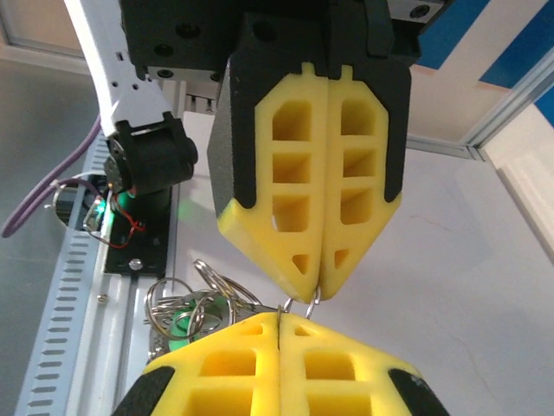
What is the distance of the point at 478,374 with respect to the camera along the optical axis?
0.47 meters

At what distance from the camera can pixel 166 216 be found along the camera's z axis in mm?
445

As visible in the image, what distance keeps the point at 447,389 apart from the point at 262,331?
473mm

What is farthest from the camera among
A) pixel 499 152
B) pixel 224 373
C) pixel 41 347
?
pixel 499 152

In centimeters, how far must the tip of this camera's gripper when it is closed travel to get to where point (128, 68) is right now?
31.8

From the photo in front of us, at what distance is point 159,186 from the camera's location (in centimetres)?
35.4

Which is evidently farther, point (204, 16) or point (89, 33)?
point (89, 33)

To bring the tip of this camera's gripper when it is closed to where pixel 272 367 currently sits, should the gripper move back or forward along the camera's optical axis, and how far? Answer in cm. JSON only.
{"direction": "back", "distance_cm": 3.0}

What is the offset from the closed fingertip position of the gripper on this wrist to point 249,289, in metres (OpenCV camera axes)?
(-0.034, 0.071, 0.340)

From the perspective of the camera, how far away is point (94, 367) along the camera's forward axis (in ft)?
1.09

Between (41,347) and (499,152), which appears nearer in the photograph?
(41,347)

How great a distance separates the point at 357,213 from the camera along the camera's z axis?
100mm

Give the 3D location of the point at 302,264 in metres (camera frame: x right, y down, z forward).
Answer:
(0.007, 0.016, 0.093)

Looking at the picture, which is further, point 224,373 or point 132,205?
point 132,205

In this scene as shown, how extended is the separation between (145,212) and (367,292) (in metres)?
0.32

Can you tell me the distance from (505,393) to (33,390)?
567 mm

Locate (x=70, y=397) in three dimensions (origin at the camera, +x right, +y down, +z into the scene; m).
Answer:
(-0.191, 0.177, 0.314)

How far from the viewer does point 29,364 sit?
1.048 feet

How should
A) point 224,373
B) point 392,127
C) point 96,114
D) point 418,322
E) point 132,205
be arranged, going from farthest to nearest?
point 96,114 → point 418,322 → point 132,205 → point 392,127 → point 224,373

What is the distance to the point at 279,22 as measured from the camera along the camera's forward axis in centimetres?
8.4

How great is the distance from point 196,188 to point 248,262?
0.14m

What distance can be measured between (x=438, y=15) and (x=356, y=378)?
114 mm

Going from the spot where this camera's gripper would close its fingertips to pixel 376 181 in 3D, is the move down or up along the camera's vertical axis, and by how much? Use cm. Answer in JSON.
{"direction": "up", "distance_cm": 4.1}

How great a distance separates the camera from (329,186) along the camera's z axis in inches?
3.56

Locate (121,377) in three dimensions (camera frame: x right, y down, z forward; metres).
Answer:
(-0.153, 0.168, 0.335)

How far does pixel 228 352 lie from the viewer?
2.82 inches

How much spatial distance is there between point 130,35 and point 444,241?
2.031ft
